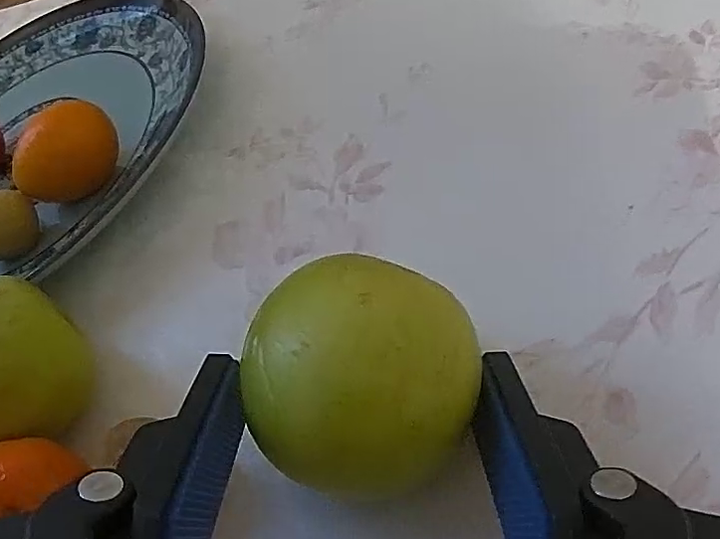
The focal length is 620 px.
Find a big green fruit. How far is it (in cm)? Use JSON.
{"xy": [361, 358], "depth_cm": 9.7}
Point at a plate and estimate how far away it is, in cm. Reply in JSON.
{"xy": [129, 53], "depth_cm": 24.2}
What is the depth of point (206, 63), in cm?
23.5
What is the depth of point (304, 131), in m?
0.19
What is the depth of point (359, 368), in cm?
9.6
